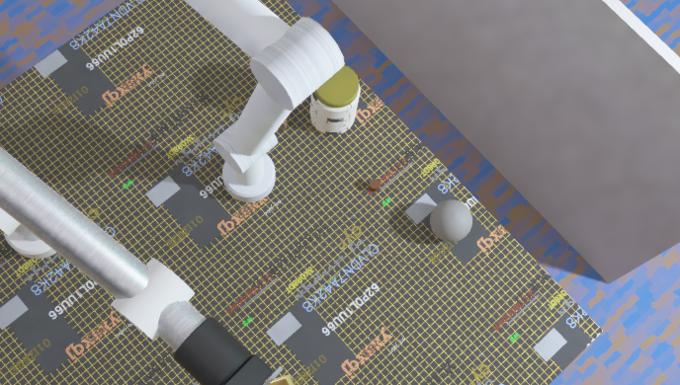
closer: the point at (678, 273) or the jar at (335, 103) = jar at (335, 103)
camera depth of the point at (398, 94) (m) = 2.2
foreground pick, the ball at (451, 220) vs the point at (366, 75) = ball at (451, 220)
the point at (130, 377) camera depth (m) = 1.4
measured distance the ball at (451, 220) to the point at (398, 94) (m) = 0.8
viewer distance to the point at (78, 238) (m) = 1.1
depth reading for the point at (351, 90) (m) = 1.4
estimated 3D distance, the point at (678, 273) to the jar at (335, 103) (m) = 1.1
